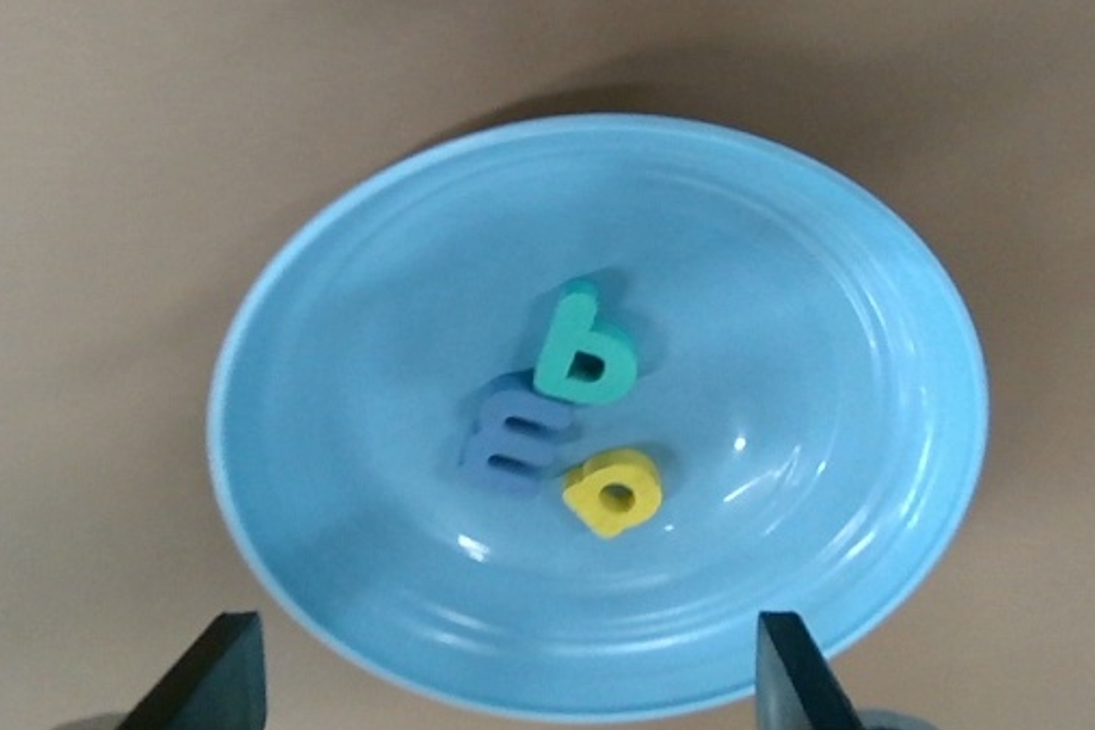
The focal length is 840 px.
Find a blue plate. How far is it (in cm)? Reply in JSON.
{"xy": [806, 407], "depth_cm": 22.7}
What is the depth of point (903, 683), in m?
0.302
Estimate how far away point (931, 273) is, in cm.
18.4
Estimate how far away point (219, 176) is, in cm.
19.9
